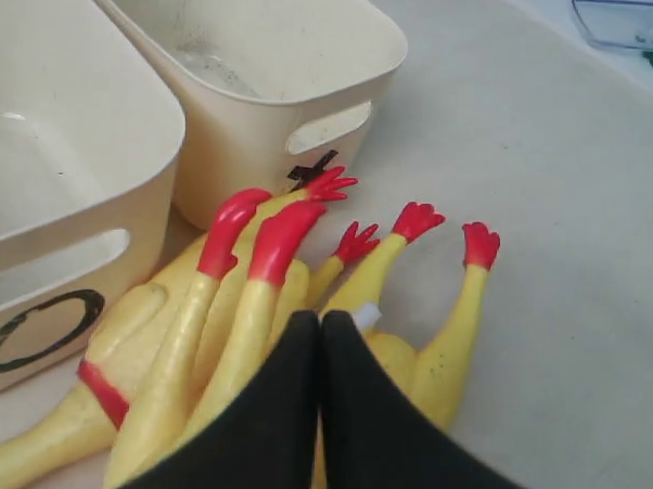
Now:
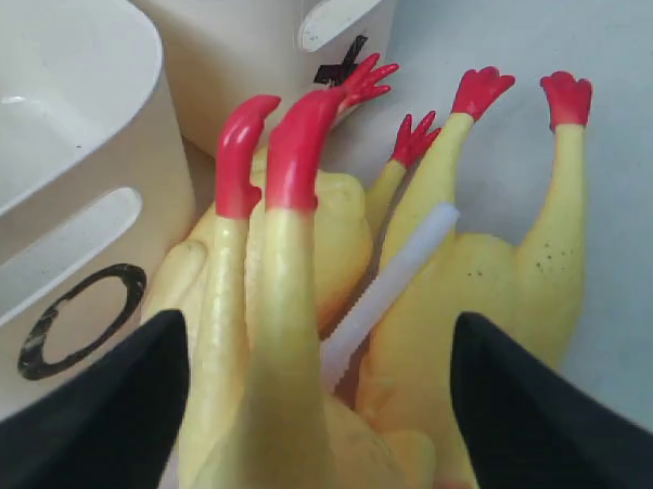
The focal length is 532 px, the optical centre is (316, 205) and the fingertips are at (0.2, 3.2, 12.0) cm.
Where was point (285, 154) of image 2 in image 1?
[272, 241]
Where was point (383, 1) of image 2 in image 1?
[356, 130]
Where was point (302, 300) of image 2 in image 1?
[258, 351]
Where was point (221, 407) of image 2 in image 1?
[159, 427]
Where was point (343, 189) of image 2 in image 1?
[294, 272]
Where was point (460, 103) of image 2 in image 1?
[399, 226]
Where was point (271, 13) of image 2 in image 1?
[271, 122]
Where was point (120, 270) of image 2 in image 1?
[87, 295]
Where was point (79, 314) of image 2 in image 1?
[41, 325]
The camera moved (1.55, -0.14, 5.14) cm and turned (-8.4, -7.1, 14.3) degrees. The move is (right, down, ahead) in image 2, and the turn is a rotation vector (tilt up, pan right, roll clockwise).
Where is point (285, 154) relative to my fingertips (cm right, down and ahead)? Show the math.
In image 1: (272, 241)
Lens distortion: small
Corrected for the turn = (272, 241) rotated by (8.4, 7.1, -14.3) degrees = (338, 165)
Parallax in x = 338 − 285 = 53 px
Pixels from centre = 338 − 316 = 22 px
Depth = (focal length × move right − pixels from centre × move ahead) / parallax = (532 × 1.55 − 22 × 5.14) / 53 = (824.6 − 113.08) / 53 = 711.52 / 53 = 13.4 cm
Right of the camera = (x − centre x) × depth / focal length = (285 − 316) × 13.4 / 532 = -0.8 cm
Down from the camera = (y − centre y) × depth / focal length = (154 − 205) × 13.4 / 532 = -1.3 cm
From the fingertips = (right, down, depth) − fingertips = (-0.8, -1.3, 13.4) − (0.2, 3.2, 12.0) = (-1.0, -4.5, 1.4) cm
Would the fingertips close on that exact spot? no
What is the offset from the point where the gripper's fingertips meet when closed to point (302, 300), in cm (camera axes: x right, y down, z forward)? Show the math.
In image 1: (258, 351)
Lens distortion: small
Corrected for the turn = (258, 351) rotated by (8.4, 7.1, -14.3) degrees = (351, 272)
Parallax in x = 351 − 302 = 49 px
Pixels from centre = 351 − 316 = 35 px
Depth = (focal length × move right − pixels from centre × move ahead) / parallax = (532 × 1.55 − 35 × 5.14) / 49 = (824.6 − 179.9) / 49 = 644.7 / 49 = 13.2 cm
Right of the camera = (x − centre x) × depth / focal length = (302 − 316) × 13.2 / 532 = -0.3 cm
Down from the camera = (y − centre y) × depth / focal length = (300 − 205) × 13.2 / 532 = 2.4 cm
From the fingertips = (right, down, depth) − fingertips = (-0.3, 2.4, 13.2) − (0.2, 3.2, 12.0) = (-0.5, -0.8, 1.2) cm
Would the fingertips close on that exact spot? maybe
